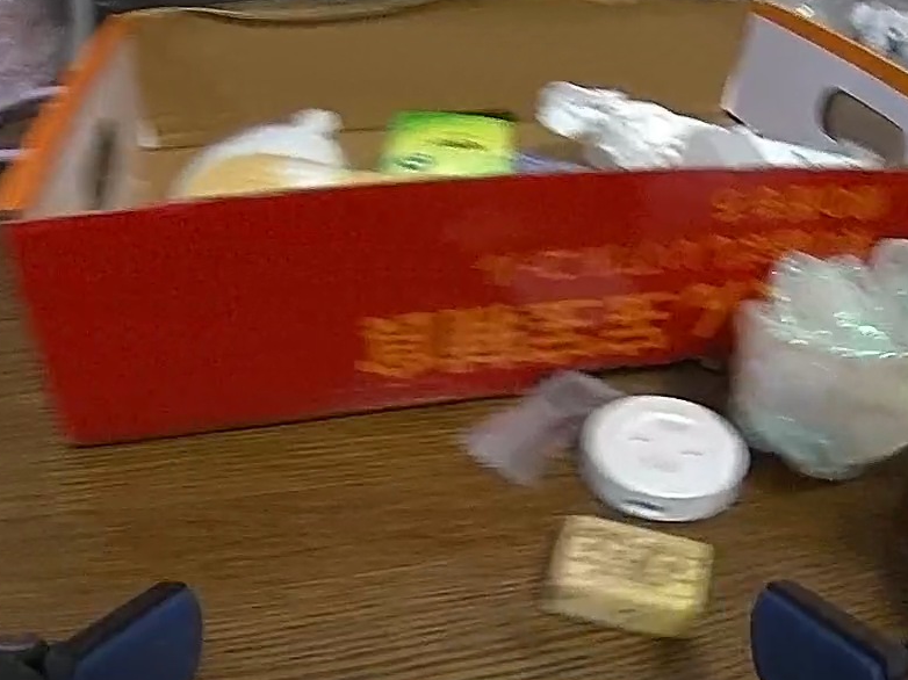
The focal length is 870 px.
Suppose someone pokes the orange-red cardboard box at column 298, row 318 so it slides left in the picture; does it go away from the centre or toward the centre of the frame?
(A) toward the centre
(B) away from the centre
(B)
Suppose the arm on whichever side of the frame is closer handles the orange-red cardboard box at column 298, row 318. Is that the right-side arm?
(A) yes
(B) no
(B)
Would the small gold block at column 628, row 576 appear on the right or left if this photo were shown unmirrored?
(A) right
(B) left
(A)
If the green packet at column 449, row 142 and the small gold block at column 628, row 576 were packed into a tray keeping their left-to-right order from the photo, which end would the small gold block at column 628, row 576 go in, right or left?
(A) left
(B) right
(B)
